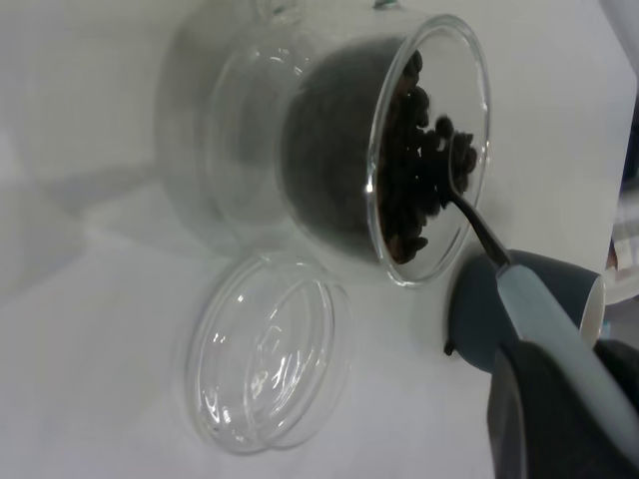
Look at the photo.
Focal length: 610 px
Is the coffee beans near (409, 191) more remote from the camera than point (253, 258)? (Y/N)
N

